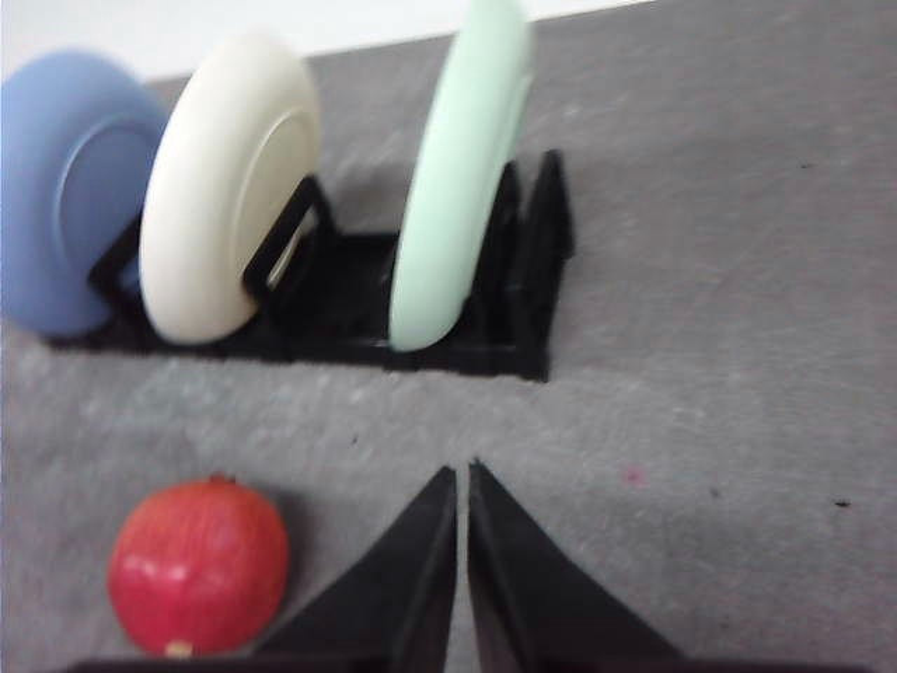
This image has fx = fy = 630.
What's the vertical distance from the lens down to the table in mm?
It's 294mm up.
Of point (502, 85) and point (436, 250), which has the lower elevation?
Point (436, 250) is lower.
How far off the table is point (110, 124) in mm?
Its height is 142mm.
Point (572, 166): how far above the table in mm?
Its height is 0mm.
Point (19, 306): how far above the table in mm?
It's 86mm up.
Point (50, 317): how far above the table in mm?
It's 66mm up.
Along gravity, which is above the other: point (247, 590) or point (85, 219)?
It's point (85, 219).
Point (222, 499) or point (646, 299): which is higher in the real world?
It's point (222, 499).
